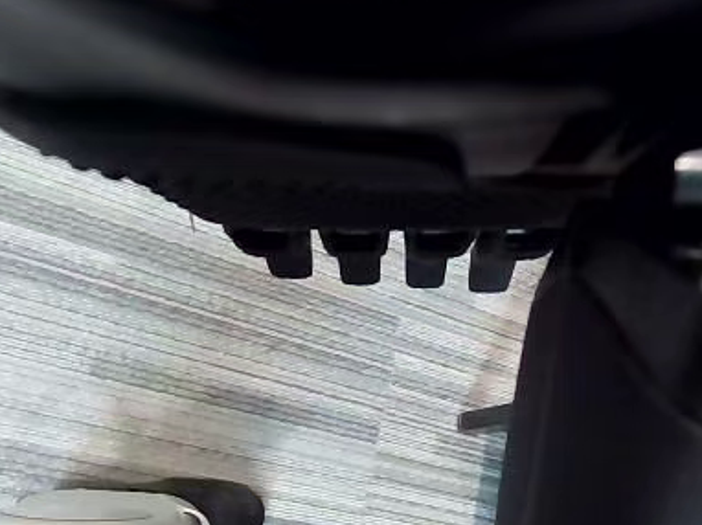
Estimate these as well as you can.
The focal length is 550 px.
### What's the distance to the point at (497,379) from the camera position in centimetres? Leave out the unit.
63.2

### Depth ordering question: the point at (419,162) in front of the point at (39,272) relative to the camera?
yes

### Depth to the point at (249,289), please. In centimetres, please. Leave out the unit.
57.9

### What's the depth of the point at (541,87) in this frame in centimetres? Leave out the unit.
4.7

### what is distance of the point at (133,452) to the camera
In centimetres, please. Leave out the unit.
50.5

